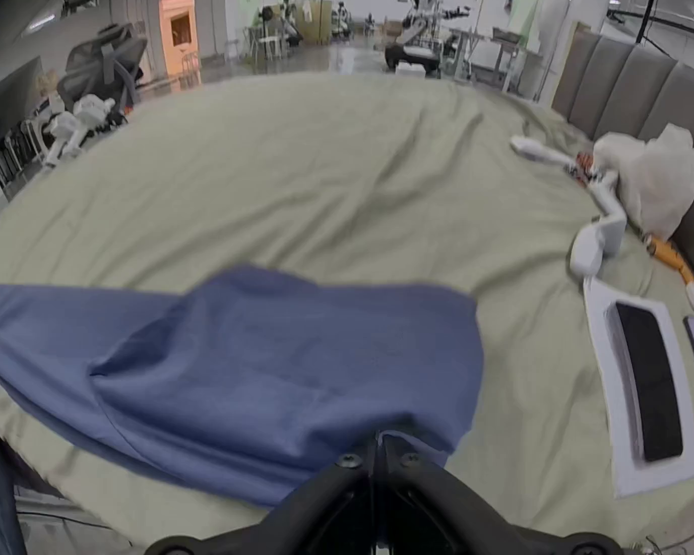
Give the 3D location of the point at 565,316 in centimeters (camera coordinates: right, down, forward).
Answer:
(19.1, 2.9, 20.1)

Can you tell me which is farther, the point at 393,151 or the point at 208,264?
the point at 393,151

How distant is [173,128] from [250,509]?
2.302 feet

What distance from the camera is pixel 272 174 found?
34.0cm

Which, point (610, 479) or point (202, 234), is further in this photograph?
point (202, 234)

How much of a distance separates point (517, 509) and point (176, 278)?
0.315 metres

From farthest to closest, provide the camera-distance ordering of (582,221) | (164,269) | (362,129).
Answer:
(362,129) > (582,221) > (164,269)

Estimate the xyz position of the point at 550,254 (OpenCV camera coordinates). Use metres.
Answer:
(0.211, -0.032, 0.251)

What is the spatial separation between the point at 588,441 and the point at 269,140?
0.525 m

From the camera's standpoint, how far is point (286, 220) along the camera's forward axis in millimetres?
278

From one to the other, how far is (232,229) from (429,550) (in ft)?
0.941

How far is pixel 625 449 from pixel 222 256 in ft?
1.252

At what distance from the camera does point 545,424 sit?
143 mm

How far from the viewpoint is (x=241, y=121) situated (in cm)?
48.8

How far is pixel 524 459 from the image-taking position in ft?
0.426

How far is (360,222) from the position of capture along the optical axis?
275 millimetres

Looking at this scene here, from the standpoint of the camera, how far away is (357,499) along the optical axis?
65 millimetres

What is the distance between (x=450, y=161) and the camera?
14.30 inches

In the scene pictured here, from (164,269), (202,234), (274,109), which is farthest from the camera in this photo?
(274,109)

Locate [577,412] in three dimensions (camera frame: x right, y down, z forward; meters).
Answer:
(0.167, 0.095, 0.145)

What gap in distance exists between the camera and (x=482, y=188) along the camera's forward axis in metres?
0.324

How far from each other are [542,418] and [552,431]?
0.012 meters

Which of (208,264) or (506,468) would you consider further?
(208,264)
